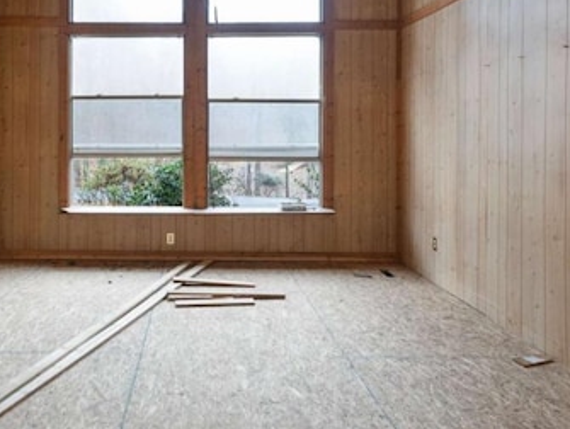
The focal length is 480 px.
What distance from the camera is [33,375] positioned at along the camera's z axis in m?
2.44

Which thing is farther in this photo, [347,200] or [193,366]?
[347,200]

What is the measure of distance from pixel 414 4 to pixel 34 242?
4.41 meters

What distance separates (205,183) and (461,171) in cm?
233

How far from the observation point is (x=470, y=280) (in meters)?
4.08

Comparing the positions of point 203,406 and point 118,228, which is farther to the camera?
point 118,228

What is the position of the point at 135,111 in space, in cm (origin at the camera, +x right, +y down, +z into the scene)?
(-157, -107, 471)

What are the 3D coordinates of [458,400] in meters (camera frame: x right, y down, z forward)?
(0.79, 0.87, 2.69)

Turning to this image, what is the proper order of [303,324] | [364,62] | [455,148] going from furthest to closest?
[364,62] → [455,148] → [303,324]

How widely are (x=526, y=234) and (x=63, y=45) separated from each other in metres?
4.22

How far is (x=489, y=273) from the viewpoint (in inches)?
151

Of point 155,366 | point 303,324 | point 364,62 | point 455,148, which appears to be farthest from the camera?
point 364,62

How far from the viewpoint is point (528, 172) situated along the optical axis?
11.0ft

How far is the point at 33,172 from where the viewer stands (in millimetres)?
4481

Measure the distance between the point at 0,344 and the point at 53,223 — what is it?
2.02 meters

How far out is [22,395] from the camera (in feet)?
7.43

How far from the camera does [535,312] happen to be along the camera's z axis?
3394 millimetres

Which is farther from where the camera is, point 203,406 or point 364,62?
point 364,62

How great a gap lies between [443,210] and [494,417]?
6.95 feet

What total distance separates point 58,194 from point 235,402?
3120mm

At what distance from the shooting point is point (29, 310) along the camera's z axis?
3.34 meters

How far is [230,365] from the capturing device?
111 inches

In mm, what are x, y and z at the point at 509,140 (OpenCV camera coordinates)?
(1435, -524, 3496)
